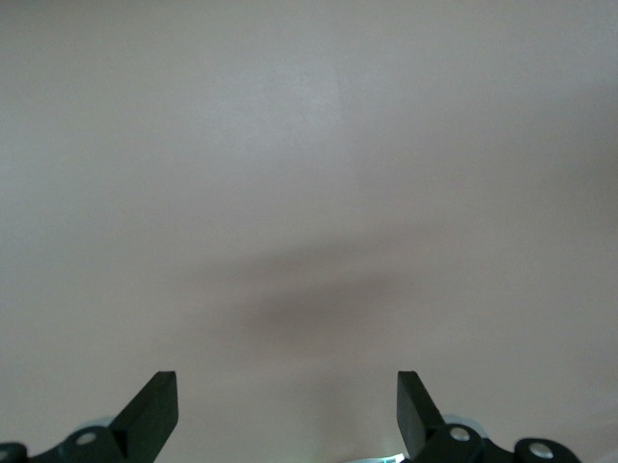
the spot at pixel x=565, y=192 distance to camera	59cm
viewer distance to the spot at pixel x=318, y=271	61cm
depth at the spot at pixel x=26, y=28	52cm
the spot at pixel x=564, y=84 distance from viewpoint	55cm
3D dist the spot at pixel x=564, y=84 to the spot at pixel x=133, y=420	68cm
